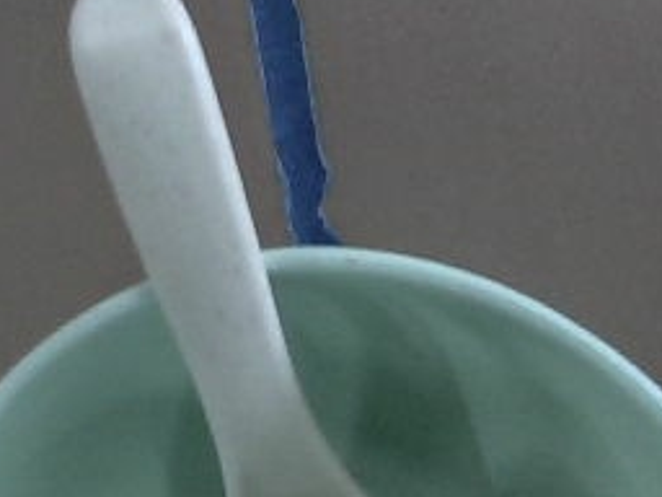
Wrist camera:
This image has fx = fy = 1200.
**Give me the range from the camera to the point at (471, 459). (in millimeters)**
205 mm

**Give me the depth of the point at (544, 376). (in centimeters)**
17.8 cm

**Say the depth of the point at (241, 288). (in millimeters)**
170 mm

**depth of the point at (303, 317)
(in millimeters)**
180 mm

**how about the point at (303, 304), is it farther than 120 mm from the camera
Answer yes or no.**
yes

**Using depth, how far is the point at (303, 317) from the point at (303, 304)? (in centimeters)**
0.4 cm

